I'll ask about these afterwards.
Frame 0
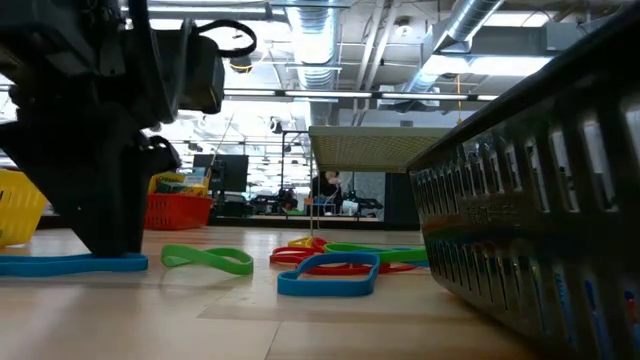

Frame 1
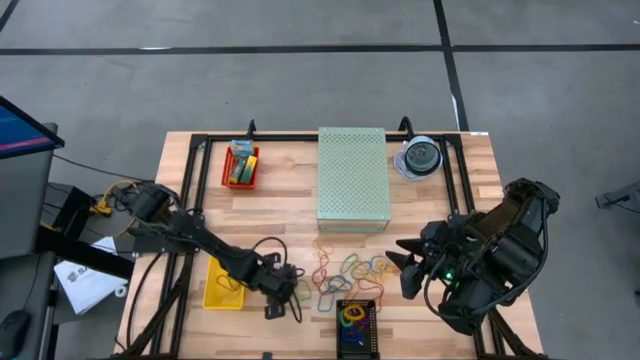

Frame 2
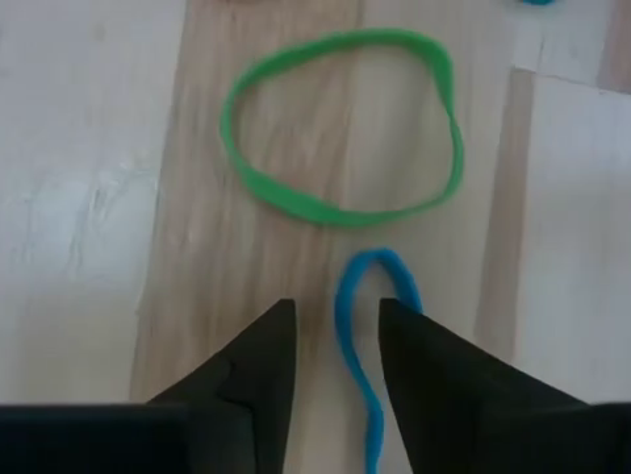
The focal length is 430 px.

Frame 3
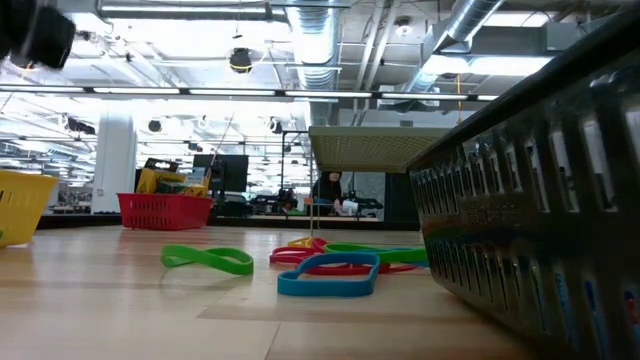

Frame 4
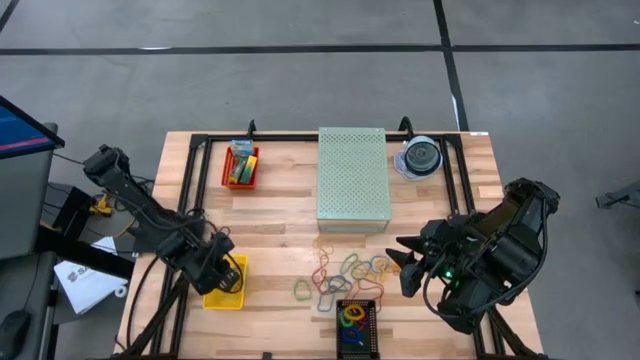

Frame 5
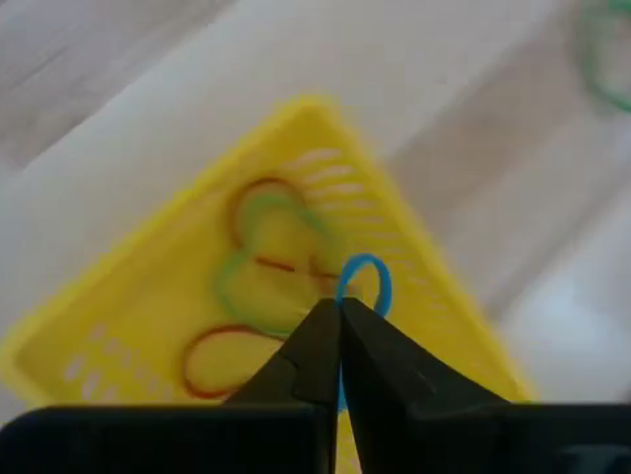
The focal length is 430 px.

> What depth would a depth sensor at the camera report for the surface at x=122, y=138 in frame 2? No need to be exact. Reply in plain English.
As far as I can tell, the surface at x=122, y=138 in frame 2 is 103 mm from the camera.
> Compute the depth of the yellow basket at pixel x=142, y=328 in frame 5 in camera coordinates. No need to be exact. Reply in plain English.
Seen from the camera, the yellow basket at pixel x=142, y=328 in frame 5 lies at a depth of 161 mm.
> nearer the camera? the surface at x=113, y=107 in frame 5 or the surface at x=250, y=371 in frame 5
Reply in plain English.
Looking at the surface at x=113, y=107 in frame 5 and the surface at x=250, y=371 in frame 5, what sits nearer the lens is the surface at x=113, y=107 in frame 5.
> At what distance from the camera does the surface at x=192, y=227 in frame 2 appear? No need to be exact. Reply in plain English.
The surface at x=192, y=227 in frame 2 lies at roughly 106 mm from the camera.
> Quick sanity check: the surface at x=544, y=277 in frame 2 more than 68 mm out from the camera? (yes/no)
Yes
